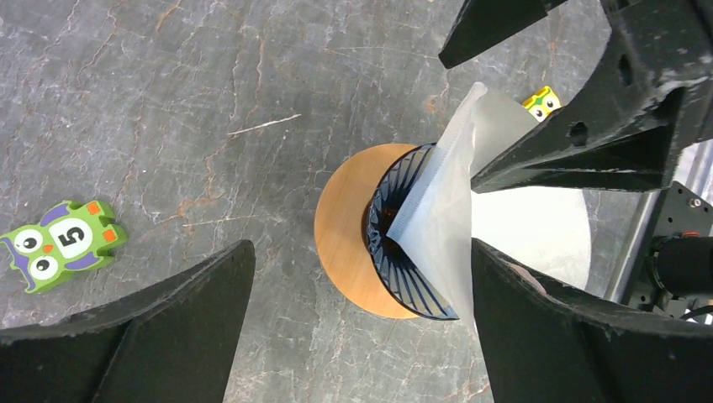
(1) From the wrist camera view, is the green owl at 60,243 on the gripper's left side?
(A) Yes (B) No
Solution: (A)
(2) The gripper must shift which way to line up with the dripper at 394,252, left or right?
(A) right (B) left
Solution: (A)
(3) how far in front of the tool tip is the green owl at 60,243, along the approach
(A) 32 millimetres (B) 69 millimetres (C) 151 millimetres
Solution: (B)
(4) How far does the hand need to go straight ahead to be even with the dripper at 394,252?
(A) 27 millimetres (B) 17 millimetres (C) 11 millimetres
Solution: (A)
